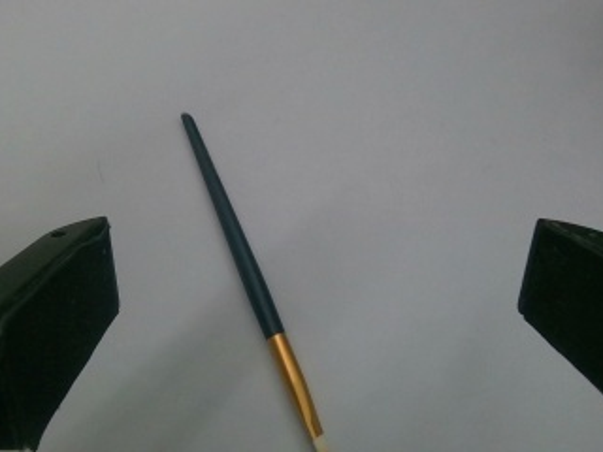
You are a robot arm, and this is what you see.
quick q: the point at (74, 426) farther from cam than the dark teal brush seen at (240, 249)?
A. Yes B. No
B.

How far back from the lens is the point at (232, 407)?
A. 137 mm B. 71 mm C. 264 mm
A.

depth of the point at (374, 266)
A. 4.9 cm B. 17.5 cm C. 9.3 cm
B.

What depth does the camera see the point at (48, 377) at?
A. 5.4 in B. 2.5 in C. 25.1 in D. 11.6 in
B.

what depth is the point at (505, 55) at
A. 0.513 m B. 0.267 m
B.

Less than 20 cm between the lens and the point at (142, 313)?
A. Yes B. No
A.

